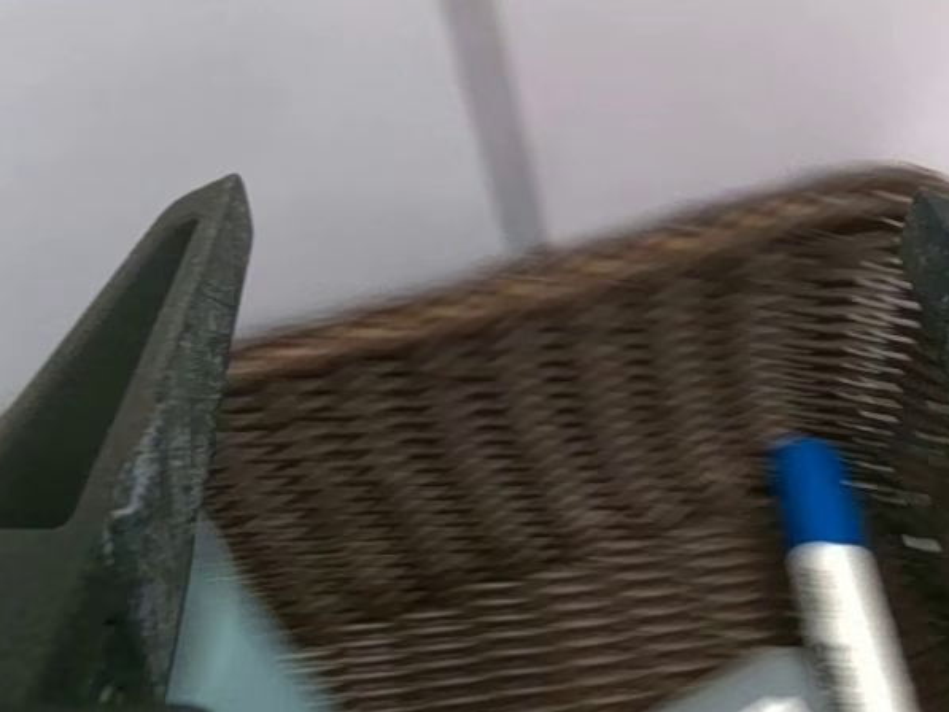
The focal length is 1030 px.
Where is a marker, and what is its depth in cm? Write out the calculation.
Location: (838, 593)
Opposite edges: (803, 632), (886, 607)
Span in pixels = √((886 − 803)² + (632 − 607)²) = 87 px
Actual span ≈ 2.4 cm
Depth = focal length × actual span / span in pixels = 1030 × 2.4 / 87 = 28.4 cm
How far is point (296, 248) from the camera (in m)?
0.250
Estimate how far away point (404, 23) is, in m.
0.213
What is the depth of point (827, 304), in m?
0.276
